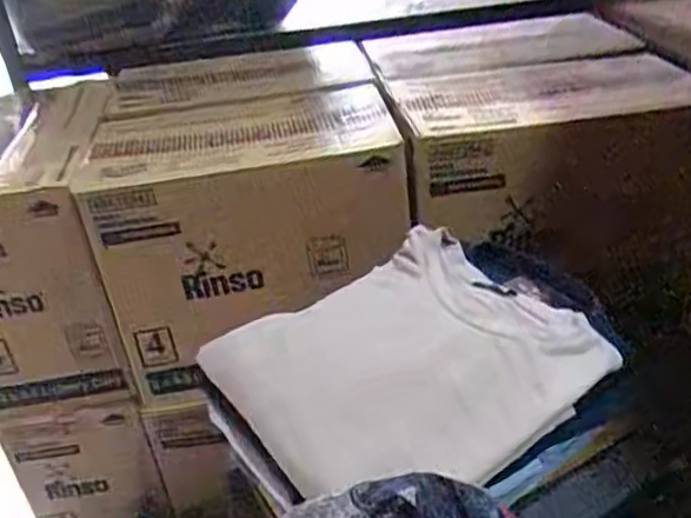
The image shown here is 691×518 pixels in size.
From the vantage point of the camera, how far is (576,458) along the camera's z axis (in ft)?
2.19

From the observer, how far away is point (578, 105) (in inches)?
36.43

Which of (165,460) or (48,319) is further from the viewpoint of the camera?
(165,460)

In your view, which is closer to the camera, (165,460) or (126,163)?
(126,163)

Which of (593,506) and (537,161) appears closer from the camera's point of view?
(593,506)

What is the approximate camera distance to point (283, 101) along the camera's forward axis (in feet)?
3.38

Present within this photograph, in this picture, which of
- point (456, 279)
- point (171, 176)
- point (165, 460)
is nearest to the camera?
point (456, 279)

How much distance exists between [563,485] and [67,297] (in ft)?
2.04

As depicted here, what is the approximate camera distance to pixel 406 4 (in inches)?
58.40

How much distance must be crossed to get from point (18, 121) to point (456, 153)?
2.136ft

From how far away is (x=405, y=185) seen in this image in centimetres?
87.7

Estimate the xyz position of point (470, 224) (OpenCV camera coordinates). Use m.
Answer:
(0.156, -0.043, 0.906)

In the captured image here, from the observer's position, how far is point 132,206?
2.730ft

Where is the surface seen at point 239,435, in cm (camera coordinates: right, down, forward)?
(-9.8, 16.4, 66.9)

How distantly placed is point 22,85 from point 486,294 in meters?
0.93

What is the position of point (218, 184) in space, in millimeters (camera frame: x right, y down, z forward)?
(-150, -88, 850)

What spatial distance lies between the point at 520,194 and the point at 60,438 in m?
0.73

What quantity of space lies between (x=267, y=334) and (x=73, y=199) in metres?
0.31

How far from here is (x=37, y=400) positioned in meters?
1.00

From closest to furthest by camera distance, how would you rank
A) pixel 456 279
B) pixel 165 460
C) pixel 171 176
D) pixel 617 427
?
1. pixel 617 427
2. pixel 456 279
3. pixel 171 176
4. pixel 165 460

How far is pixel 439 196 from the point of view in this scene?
2.896 ft

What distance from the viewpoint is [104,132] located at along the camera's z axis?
1.00 m

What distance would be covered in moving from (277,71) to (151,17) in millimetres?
323
